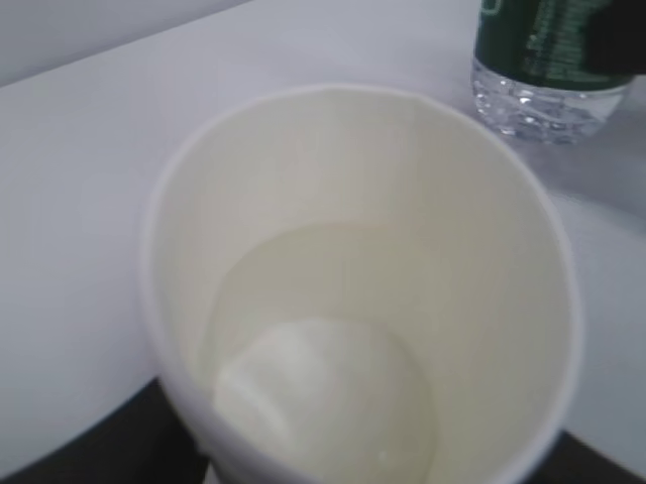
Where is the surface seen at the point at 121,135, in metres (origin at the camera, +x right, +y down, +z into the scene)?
(-0.111, -0.049, 0.274)

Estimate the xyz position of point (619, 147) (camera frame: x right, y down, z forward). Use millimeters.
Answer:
(158, -42, 267)

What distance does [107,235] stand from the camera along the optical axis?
21.5cm

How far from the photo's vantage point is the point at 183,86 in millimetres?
317

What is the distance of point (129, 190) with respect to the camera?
23.8 cm

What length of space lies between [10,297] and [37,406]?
5.3cm

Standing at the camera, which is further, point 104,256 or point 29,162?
point 29,162

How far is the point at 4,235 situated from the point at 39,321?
0.06 metres

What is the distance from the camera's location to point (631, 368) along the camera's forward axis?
16.6cm

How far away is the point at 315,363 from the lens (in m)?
0.15

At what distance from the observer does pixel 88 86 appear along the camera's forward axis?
1.033ft

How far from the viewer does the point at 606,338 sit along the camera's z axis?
0.574 ft

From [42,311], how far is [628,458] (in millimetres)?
199

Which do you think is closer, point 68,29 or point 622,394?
point 622,394

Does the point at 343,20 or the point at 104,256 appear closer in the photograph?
the point at 104,256

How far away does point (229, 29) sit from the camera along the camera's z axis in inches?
15.06

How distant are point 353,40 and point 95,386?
0.30 meters

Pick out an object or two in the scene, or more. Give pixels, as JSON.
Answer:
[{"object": "paper cup", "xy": [353, 291]}]
